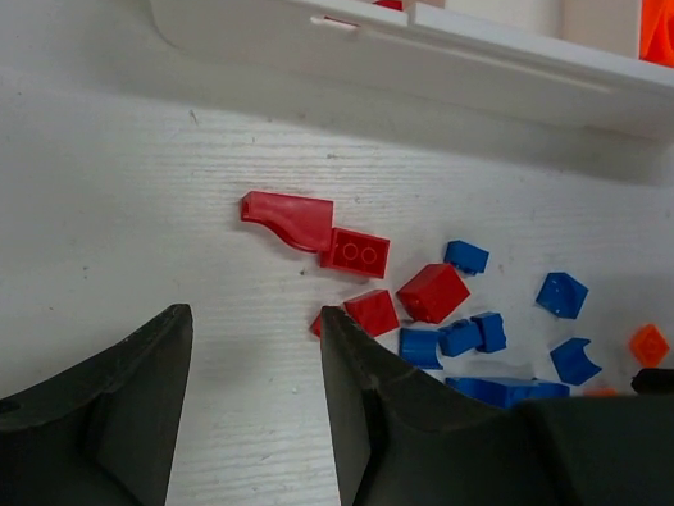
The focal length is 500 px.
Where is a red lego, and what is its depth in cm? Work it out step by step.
Location: (437, 290)
Opposite edges: (410, 315), (458, 273)
Apparent size = sqrt((458 - 410)^2 + (315 - 273)^2) = 64 px
Actual size ≈ 2.6 cm
Distance from the camera = focal length * actual size / apparent size = 500 * 2.6 / 64 = 20.3 cm
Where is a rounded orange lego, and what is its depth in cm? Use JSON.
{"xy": [647, 345], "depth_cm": 24.2}
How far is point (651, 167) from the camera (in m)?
0.250
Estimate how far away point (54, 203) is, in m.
0.175
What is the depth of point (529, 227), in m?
0.228
